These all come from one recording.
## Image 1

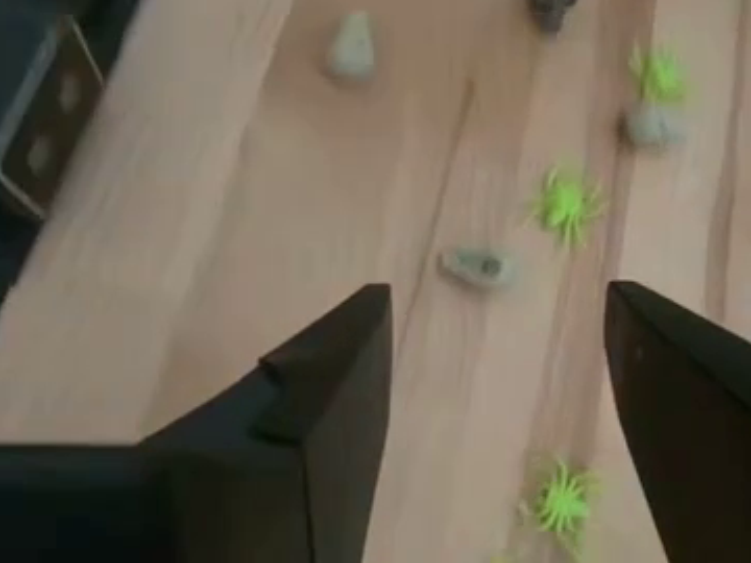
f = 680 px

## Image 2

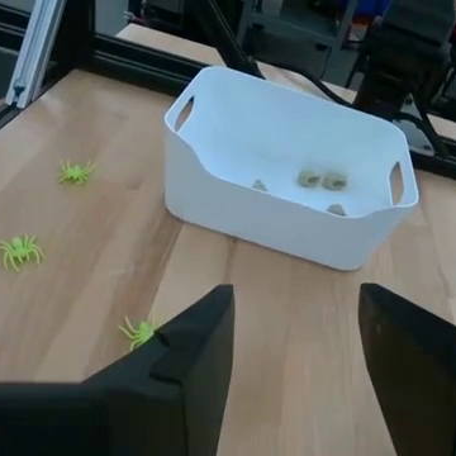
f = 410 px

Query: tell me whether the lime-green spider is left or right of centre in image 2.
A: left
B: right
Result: A: left
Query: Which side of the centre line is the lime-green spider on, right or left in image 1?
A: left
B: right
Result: B: right
